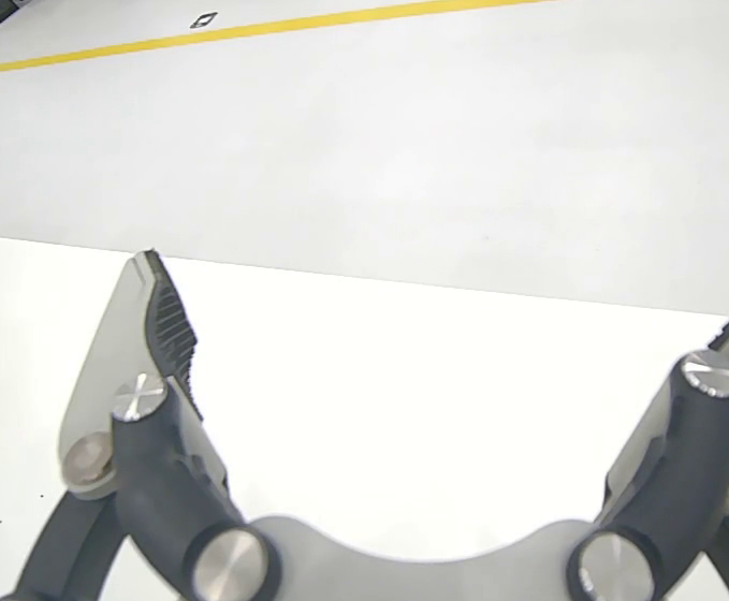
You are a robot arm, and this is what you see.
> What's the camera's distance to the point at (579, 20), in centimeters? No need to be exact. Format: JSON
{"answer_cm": 138}
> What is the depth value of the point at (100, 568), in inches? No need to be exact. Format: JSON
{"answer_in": 3}
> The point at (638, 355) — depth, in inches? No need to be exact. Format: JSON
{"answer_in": 12}
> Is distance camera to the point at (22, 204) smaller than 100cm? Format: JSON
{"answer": false}
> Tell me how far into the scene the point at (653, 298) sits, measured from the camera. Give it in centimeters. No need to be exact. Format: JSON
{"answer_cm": 91}
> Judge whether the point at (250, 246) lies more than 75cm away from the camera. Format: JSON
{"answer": true}
